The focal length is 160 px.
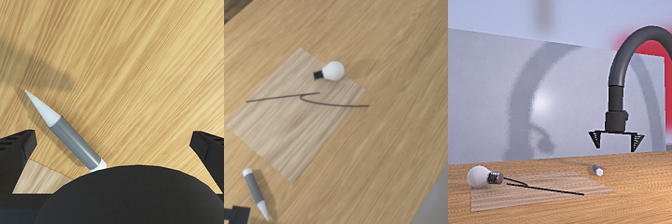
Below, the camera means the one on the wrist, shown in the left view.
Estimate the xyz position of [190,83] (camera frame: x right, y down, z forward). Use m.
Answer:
(0.075, -0.027, 0.159)

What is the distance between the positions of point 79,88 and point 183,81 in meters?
0.100

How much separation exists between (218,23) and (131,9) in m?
0.073

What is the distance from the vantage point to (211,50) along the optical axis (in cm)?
14.8

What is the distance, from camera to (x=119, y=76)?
0.154m

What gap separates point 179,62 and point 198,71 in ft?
0.067

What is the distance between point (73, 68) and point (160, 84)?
0.084m

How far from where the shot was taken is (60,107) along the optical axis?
164 mm

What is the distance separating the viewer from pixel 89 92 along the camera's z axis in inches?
6.26

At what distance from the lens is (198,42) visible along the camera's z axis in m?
0.145

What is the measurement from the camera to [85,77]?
0.501ft

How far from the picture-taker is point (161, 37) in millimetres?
142

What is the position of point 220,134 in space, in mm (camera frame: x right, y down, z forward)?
(118, 25, 184)

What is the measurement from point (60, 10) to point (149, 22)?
7.4cm

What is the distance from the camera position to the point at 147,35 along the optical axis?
140 mm

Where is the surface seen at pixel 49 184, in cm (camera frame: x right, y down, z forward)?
(-8.0, 9.3, 20.5)

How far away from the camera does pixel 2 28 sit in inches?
5.23
